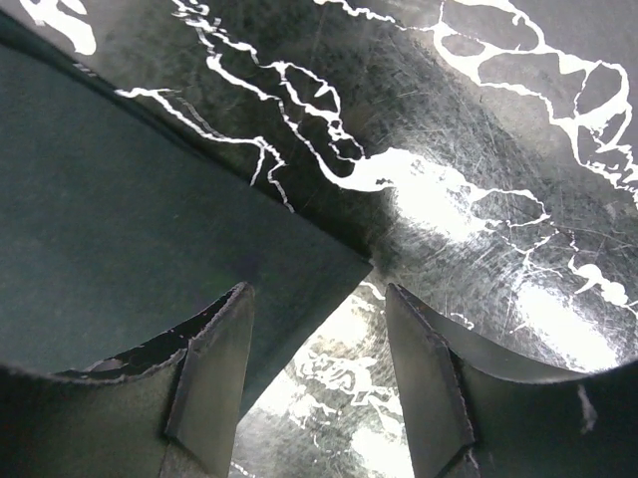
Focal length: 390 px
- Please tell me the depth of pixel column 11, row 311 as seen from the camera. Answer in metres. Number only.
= 0.162
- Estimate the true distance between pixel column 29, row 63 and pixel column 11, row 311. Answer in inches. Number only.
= 4.0
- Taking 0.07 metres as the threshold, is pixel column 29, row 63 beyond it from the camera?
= yes
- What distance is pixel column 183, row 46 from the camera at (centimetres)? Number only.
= 12.6
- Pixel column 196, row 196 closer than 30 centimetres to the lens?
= yes
